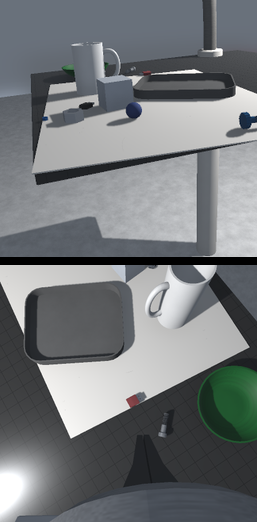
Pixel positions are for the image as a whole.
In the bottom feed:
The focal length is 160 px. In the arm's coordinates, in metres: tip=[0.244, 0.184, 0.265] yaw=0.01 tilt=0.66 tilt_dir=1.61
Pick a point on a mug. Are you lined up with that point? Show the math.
Mug: pixel (180, 294)
Where the gripper would land if lowered straight down: (134, 426)
Error right in the image ≈ 0.077 m
Error up in the image ≈ 0.208 m
Image right, in the arm's axes = (cos(yaw), sin(yaw)) = (cos(0.01), sin(0.01)) = (1.000, 0.010)
Image up, in the arm's axes = (-sin(yaw), cos(yaw)) = (-0.010, 1.000)
Move = error right × image right + error up × image up = 0.077 × (1.000, 0.010) + 0.208 × (-0.010, 1.000) = (0.075, 0.209) m
Target = tip + move = (0.244, 0.184) + (0.075, 0.209) = (0.319, 0.393) m
Length of the move = √(0.075² + 0.209²) = 0.222 m
Lined up (within 0.02 m)? 0.222 ≥ 0.02, so no
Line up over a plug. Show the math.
Plug: pixel (134, 400)
Where the gripper would land if lowered straight down: (134, 426)
Error right in the image ≈ 0.002 m
Error up in the image ≈ 0.052 m
Image right, in the arm's axes = (cos(yaw), sin(yaw)) = (cos(0.01), sin(0.01)) = (1.000, 0.010)
Image up, in the arm's axes = (-sin(yaw), cos(yaw)) = (-0.010, 1.000)
Move = error right × image right + error up × image up = 0.002 × (1.000, 0.010) + 0.052 × (-0.010, 1.000) = (0.001, 0.052) m
Target = tip + move = (0.244, 0.184) + (0.001, 0.052) = (0.245, 0.236) m
Length of the move = √(0.001² + 0.052²) = 0.052 m
Lined up already (within 0.02 m)? 0.052 ≥ 0.02, so no
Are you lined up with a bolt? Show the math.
Bolt: pixel (164, 426)
Where the gripper would land if lowered straight down: (134, 426)
Error right in the image ≈ 0.057 m
Error up in the image ≈ 0.000 m
Image right, in the arm's axes = (cos(yaw), sin(yaw)) = (cos(0.01), sin(0.01)) = (1.000, 0.010)
Image up, in the arm's axes = (-sin(yaw), cos(yaw)) = (-0.010, 1.000)
Move = error right × image right + error up × image up = 0.057 × (1.000, 0.010) + 0.000 × (-0.010, 1.000) = (0.057, 0.001) m
Target = tip + move = (0.244, 0.184) + (0.057, 0.001) = (0.301, 0.185) m
Length of the move = √(0.057² + 0.001²) = 0.057 m
Lined up (within 0.02 m)? 0.057 ≥ 0.02, so no
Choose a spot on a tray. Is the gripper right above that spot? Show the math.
Tray: pixel (73, 324)
Where the gripper would land if lowered straight down: (134, 426)
Error right in the image ≈ -0.125 m
Error up in the image ≈ 0.226 m
Image right, in the arm's axes = (cos(yaw), sin(yaw)) = (cos(0.01), sin(0.01)) = (1.000, 0.010)
Image up, in the arm's axes = (-sin(yaw), cos(yaw)) = (-0.010, 1.000)
Move = error right × image right + error up × image up = -0.125 × (1.000, 0.010) + 0.226 × (-0.010, 1.000) = (-0.127, 0.225) m
Target = tip + move = (0.244, 0.184) + (-0.127, 0.225) = (0.117, 0.409) m
Length of the move = √((-0.127)² + 0.225²) = 0.258 m
Lined up (within 0.02 m)? 0.258 ≥ 0.02, so no
